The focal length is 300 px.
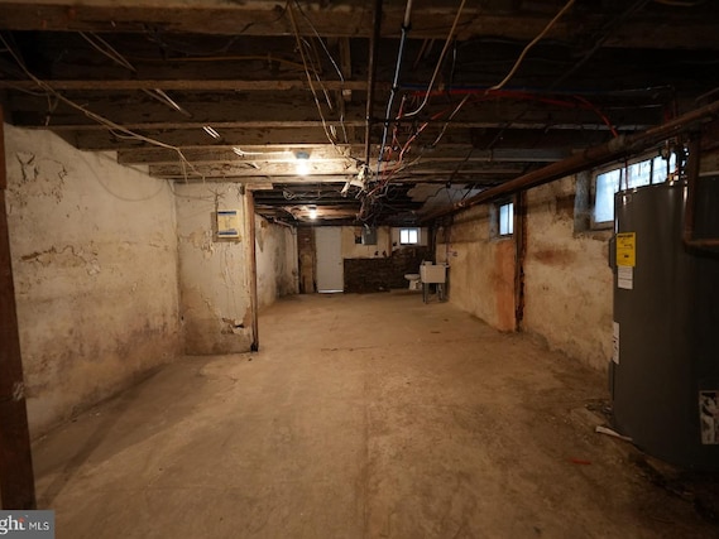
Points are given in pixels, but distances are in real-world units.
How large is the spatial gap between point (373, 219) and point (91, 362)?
19.0ft

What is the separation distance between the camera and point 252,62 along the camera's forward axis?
152cm

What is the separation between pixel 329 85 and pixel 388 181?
2036mm

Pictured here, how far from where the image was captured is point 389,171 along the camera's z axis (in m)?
3.08

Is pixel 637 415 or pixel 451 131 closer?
pixel 637 415

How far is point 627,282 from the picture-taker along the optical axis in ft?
5.16

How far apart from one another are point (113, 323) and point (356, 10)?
2932 mm

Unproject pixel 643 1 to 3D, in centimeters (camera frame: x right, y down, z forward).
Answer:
(97, -91, 98)

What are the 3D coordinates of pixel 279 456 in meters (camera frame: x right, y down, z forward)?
(-0.44, 1.06, 1.71)

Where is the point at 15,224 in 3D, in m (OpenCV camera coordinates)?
(-2.10, -0.28, 1.93)

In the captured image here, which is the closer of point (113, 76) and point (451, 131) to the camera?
point (113, 76)

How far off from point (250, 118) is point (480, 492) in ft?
8.02

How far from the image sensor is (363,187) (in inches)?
129

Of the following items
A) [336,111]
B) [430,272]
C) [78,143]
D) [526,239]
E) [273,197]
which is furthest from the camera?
[430,272]

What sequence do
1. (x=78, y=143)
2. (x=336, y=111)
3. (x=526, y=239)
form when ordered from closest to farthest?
(x=336, y=111)
(x=78, y=143)
(x=526, y=239)

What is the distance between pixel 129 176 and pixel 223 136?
120 centimetres

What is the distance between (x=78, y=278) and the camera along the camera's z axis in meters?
2.32

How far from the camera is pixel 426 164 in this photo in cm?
316

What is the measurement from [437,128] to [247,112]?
4.50 ft

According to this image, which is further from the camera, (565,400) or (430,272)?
(430,272)

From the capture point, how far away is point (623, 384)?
162 cm

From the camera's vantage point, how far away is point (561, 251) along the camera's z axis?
295cm

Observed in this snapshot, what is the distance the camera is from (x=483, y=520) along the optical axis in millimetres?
1229
